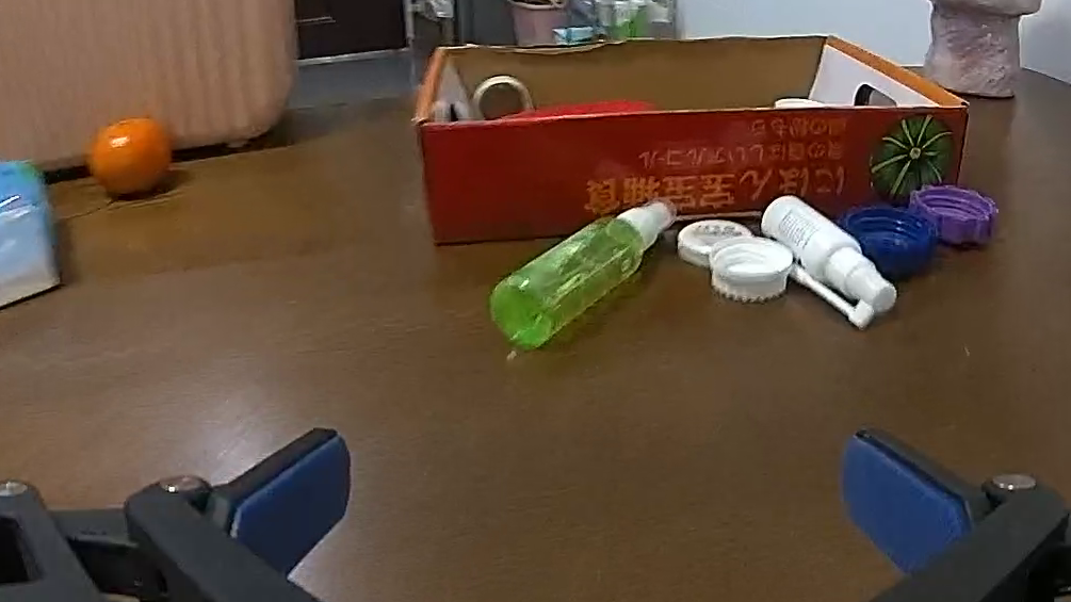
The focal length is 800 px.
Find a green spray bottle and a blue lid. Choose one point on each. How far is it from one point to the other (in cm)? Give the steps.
Green spray bottle: pixel (577, 275), depth: about 35.4 cm
Blue lid: pixel (891, 237), depth: about 38.8 cm
Difference in the image plane: about 15.9 cm
Depth difference = 38.8 - 35.4 = 3.4 cm
Total distance = sqrt(difference in the image plane^2 + depth difference^2) = sqrt(15.9^2 + 3.4^2) = 16.3 cm
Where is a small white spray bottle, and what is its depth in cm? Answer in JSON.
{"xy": [828, 260], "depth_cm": 37.4}
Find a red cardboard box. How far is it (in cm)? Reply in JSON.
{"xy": [690, 179], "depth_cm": 44.1}
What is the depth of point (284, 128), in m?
0.667
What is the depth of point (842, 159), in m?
0.449
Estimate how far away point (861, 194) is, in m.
0.462
